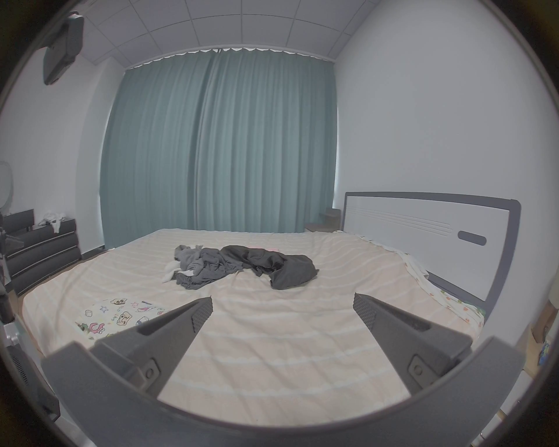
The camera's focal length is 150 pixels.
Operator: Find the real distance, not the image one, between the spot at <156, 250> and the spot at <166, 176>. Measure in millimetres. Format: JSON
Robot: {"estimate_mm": 1142}
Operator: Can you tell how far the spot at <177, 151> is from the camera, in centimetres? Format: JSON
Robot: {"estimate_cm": 146.9}
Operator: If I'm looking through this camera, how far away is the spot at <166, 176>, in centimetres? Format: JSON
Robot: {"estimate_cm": 150.4}
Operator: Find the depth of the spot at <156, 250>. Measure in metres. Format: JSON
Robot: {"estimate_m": 0.821}
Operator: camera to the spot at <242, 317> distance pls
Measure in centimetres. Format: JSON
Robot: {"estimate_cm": 40.5}
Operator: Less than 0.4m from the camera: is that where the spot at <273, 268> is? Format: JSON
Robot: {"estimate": false}
